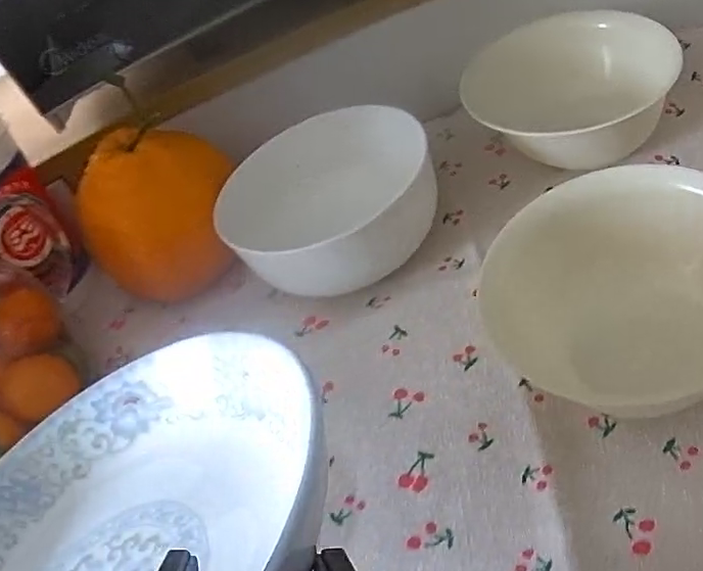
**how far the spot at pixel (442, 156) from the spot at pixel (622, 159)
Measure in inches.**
4.0 inches

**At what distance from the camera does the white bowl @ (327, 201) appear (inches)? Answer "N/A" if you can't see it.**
15.9 inches

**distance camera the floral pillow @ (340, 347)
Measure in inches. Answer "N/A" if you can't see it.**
N/A

